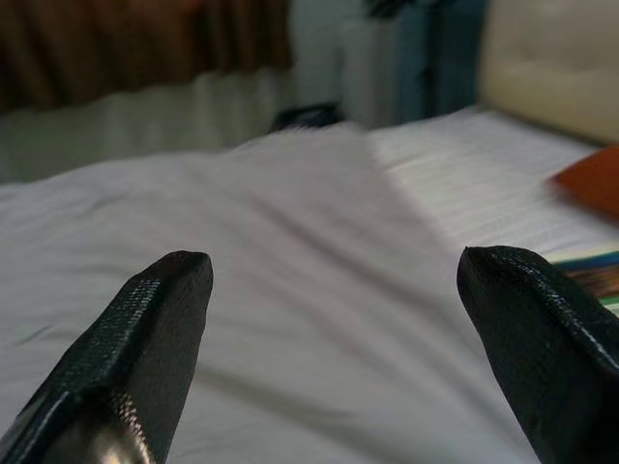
the depth at point x=283, y=429? Reply in plain English. Answer: It's roughly 0.377m from the lens.
Camera distance of point x=109, y=337? Reply in plain English. Answer: About 0.064m from the camera.
Camera distance of point x=433, y=189? Reply in plain English. Answer: 0.821m from the camera.
please estimate depth for point x=14, y=192
Reply in plain English. Answer: About 0.931m from the camera.
In the actual world, point x=14, y=192 is how far from point x=433, y=189? Reply in plain English. Answer: I get 0.974m.
What's the distance between point x=283, y=429 and point x=109, y=337? Reply in plain English. Answer: Roughly 0.358m.
Point x=496, y=327 closer than point x=415, y=371? Reply YES or NO. Answer: YES
How far away from the viewer does point x=544, y=368 sit? Reply in plain English. Answer: Looks like 0.069m.
